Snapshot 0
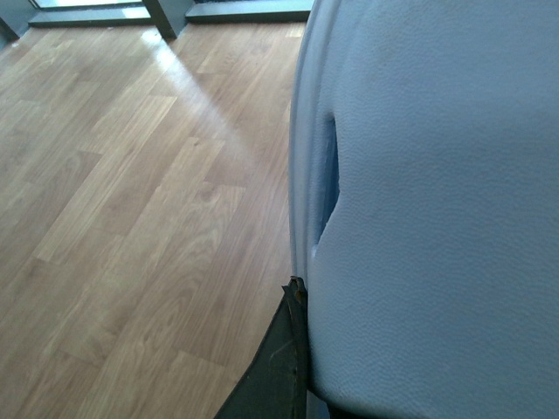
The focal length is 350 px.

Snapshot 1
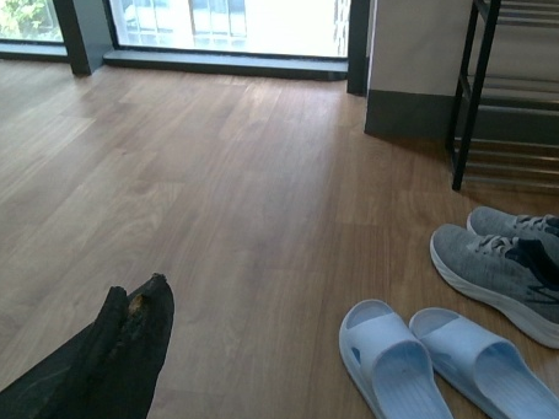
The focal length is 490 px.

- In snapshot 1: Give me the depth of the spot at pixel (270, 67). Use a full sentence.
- The range from the camera to the spot at pixel (270, 67) is 58.8 inches.
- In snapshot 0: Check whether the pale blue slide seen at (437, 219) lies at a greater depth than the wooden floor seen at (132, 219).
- No
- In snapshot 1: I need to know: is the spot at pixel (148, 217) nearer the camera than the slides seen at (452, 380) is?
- No
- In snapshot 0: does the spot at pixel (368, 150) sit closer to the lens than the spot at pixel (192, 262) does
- Yes
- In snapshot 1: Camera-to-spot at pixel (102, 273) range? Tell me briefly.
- The depth of the spot at pixel (102, 273) is 31.6 inches.
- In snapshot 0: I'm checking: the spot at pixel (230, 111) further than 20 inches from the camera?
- Yes
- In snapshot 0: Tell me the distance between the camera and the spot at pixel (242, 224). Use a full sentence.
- Along the camera's viewing axis, the spot at pixel (242, 224) is 26.8 inches out.
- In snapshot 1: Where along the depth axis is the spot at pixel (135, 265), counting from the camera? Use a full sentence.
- The image puts the spot at pixel (135, 265) at a depth of 32.0 inches.
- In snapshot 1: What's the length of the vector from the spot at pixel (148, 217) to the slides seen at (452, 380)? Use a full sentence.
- As the crow flies, the spot at pixel (148, 217) to the slides seen at (452, 380) is 23.0 inches.
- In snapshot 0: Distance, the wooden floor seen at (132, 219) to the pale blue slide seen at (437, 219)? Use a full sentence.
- Taking depth into account, the wooden floor seen at (132, 219) and the pale blue slide seen at (437, 219) are 31.2 inches apart.
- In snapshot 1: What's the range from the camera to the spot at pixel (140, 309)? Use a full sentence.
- Seen from the camera, the spot at pixel (140, 309) lies at a depth of 3.5 inches.
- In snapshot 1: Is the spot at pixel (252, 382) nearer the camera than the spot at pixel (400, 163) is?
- Yes
